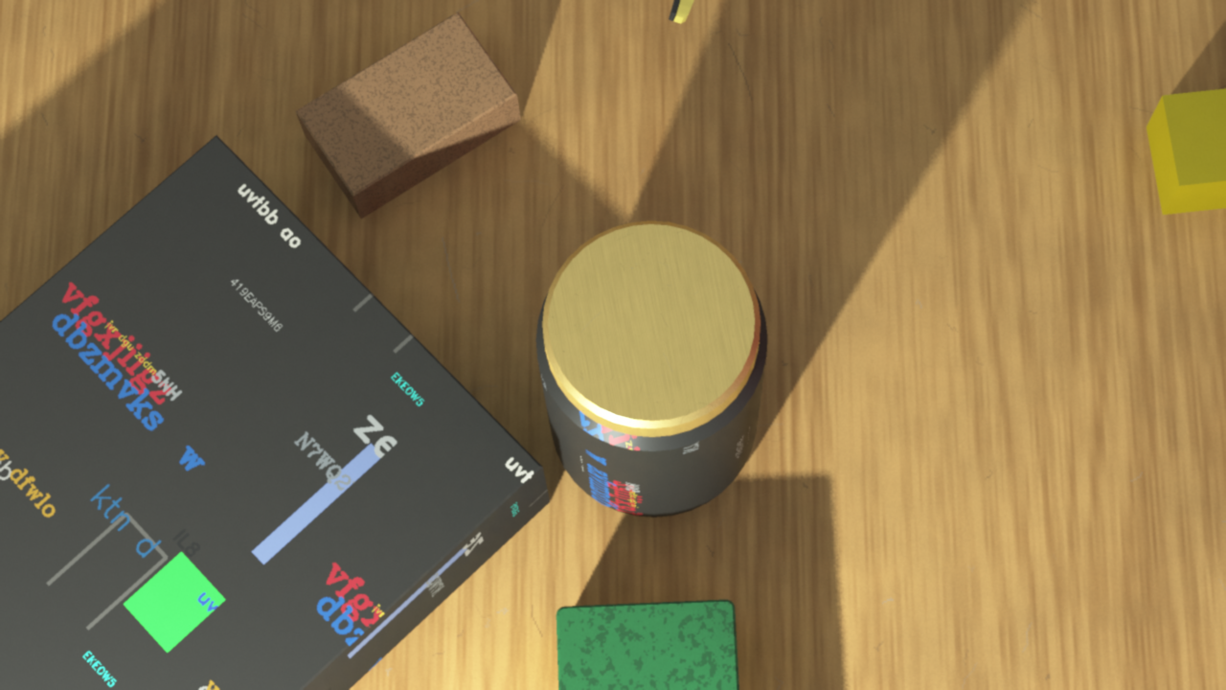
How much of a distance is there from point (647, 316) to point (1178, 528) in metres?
0.242

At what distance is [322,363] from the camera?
86.2 centimetres

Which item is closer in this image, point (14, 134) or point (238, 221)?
point (238, 221)

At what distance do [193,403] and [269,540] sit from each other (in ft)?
0.194

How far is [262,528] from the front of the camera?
2.771ft

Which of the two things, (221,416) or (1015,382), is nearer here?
(221,416)

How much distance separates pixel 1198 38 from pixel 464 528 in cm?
36.6

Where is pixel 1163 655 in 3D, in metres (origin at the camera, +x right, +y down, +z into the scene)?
(0.207, 0.116, 0.881)

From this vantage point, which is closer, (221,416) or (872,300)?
(221,416)

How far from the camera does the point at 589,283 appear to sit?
31.35 inches

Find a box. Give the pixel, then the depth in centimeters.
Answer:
(409, 114), 92.3 centimeters

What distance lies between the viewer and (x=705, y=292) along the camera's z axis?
2.606 feet

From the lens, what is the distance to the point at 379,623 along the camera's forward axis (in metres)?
0.841

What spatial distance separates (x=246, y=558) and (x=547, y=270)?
0.175 m

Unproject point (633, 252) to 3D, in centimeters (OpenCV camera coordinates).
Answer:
(0.7, -3.2, 79.9)

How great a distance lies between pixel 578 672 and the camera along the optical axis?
33.23 inches

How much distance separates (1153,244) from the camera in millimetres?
929

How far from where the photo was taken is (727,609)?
85.0 centimetres
